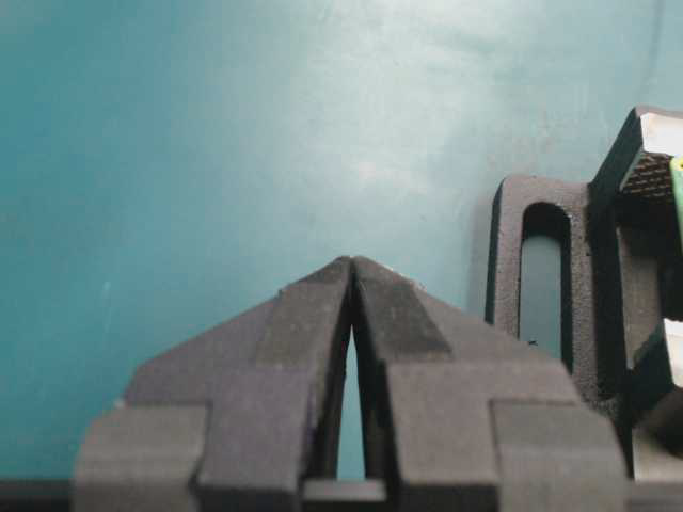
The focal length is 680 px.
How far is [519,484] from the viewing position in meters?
0.07

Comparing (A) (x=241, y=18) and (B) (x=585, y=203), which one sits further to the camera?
(A) (x=241, y=18)

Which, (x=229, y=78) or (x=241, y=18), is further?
(x=241, y=18)

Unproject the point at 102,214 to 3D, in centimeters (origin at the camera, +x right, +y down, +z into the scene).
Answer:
(-8.0, -1.3, 24.1)

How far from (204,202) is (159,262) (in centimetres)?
3.0

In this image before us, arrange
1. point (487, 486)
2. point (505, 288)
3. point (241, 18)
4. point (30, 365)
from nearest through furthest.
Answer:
point (487, 486), point (30, 365), point (505, 288), point (241, 18)

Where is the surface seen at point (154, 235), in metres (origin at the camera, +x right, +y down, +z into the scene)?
(-0.061, -0.006, 0.237)

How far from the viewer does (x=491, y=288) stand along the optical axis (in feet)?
0.74

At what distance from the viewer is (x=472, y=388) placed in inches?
3.16

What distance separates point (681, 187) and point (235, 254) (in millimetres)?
139

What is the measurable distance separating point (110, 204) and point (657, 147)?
0.18 metres

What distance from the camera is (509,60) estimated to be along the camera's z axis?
304mm

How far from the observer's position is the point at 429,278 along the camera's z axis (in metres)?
0.23

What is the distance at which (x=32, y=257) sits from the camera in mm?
229

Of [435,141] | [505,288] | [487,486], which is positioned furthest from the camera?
[435,141]

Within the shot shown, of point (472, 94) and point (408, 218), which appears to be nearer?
point (408, 218)

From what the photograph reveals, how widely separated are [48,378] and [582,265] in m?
0.19

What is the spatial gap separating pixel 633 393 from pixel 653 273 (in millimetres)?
124

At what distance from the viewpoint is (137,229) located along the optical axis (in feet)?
0.78

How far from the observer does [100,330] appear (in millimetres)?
110

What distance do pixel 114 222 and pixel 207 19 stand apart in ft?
0.40

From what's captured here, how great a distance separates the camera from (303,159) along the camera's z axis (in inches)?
10.30

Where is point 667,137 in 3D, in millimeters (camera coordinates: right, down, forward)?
(102, -35, 203)
